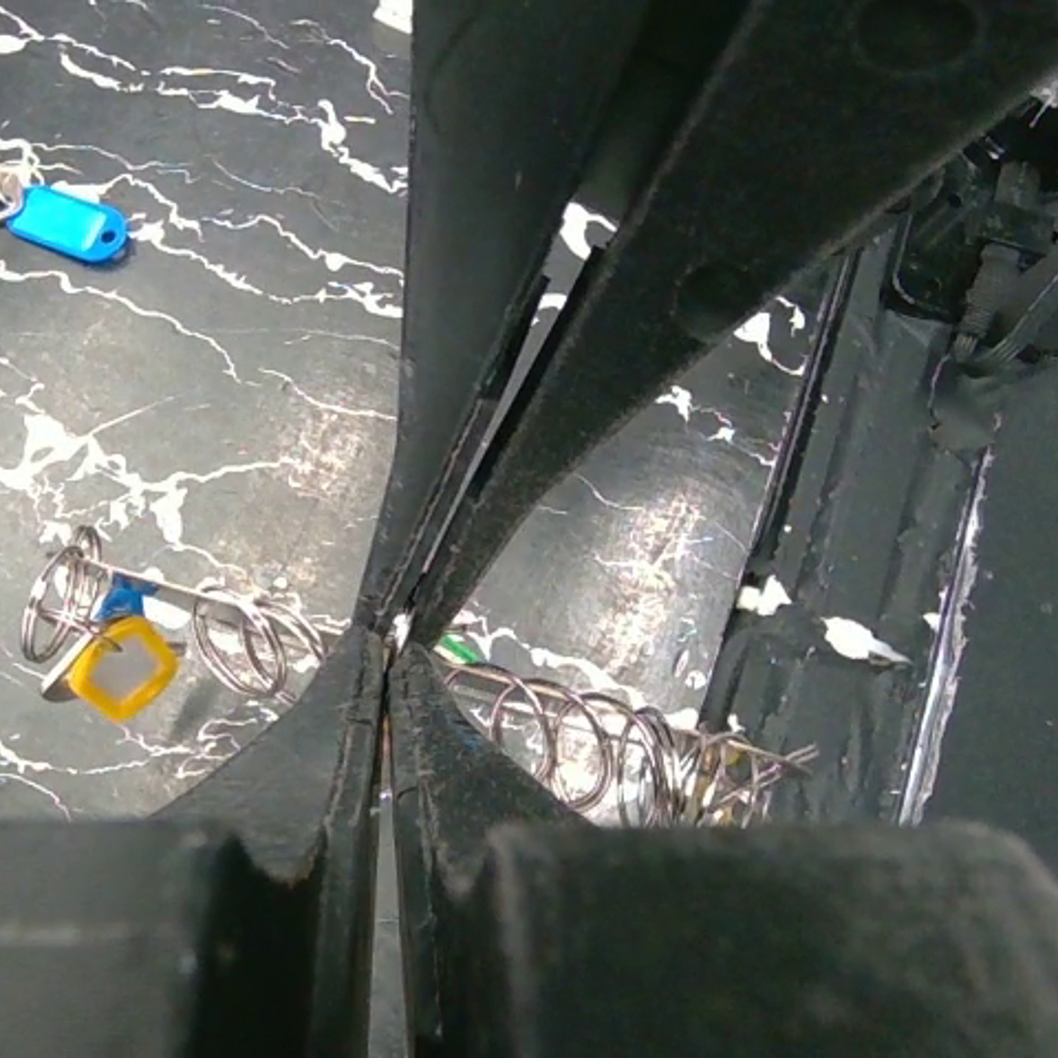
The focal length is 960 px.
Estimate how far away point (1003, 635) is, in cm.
32.6
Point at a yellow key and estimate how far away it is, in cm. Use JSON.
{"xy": [139, 666], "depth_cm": 30.1}
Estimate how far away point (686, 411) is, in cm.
34.4
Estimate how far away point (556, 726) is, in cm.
30.8
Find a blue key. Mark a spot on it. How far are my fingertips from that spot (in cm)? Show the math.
Where the fingertips would meet: at (384, 651), depth ≈ 14.9 cm
Blue key: at (76, 225), depth ≈ 34.7 cm
Forward = object depth - fingertip depth = 34.7 - 14.9 = 19.8 cm
Right of the fingertips ≈ -11.6 cm
Down from the fingertips ≈ -13.2 cm
Total distance = √(forward² + right² + down²) = √(19.8² + (-11.6)² + (-13.2)²) = 26.5 cm
